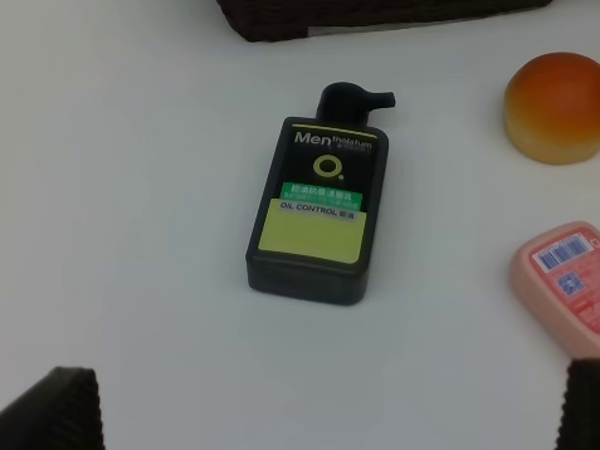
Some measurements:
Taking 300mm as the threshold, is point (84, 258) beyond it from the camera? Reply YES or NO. YES
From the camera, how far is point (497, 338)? 406mm
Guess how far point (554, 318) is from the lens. 390mm
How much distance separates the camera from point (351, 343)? 404mm
